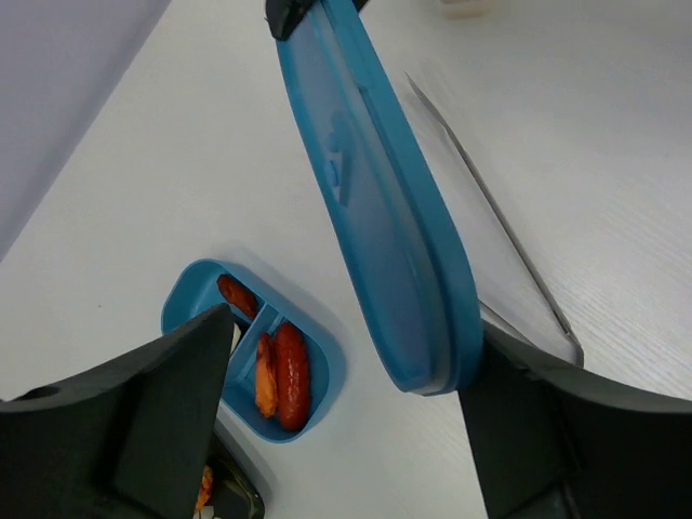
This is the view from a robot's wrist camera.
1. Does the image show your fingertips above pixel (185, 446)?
yes
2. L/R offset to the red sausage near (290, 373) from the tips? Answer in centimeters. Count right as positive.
-4.9
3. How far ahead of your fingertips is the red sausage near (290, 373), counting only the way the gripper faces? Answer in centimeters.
8.3
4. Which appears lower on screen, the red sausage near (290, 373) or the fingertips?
the red sausage near (290, 373)
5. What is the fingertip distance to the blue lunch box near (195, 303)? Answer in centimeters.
33.0
